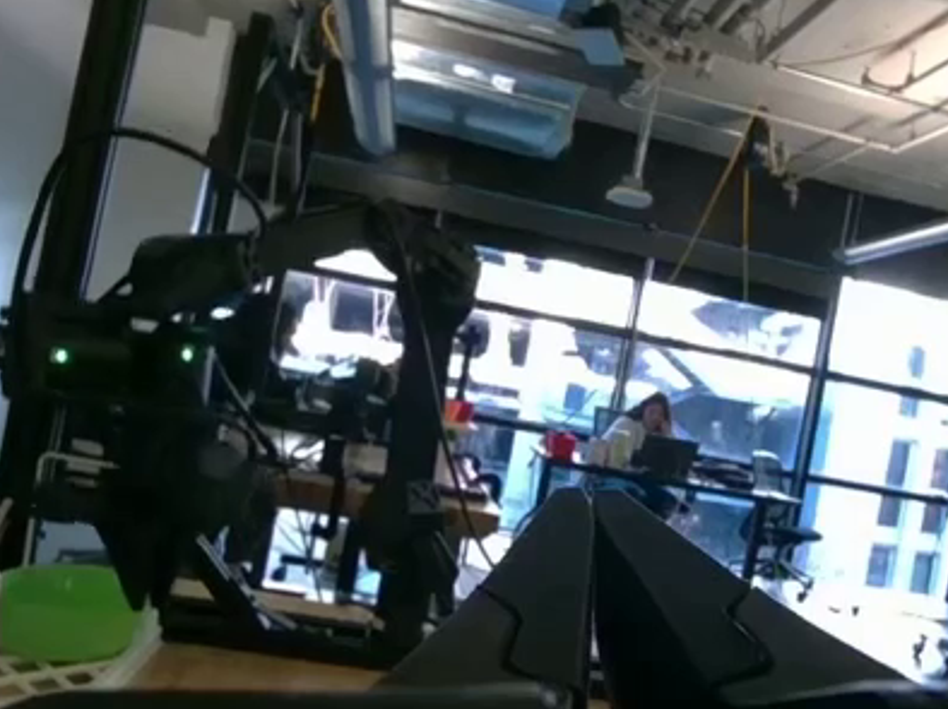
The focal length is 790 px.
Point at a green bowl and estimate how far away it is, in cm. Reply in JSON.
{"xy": [68, 621], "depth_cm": 61.8}
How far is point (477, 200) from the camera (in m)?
4.686
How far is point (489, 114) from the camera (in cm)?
435.4
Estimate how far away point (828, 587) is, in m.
4.701
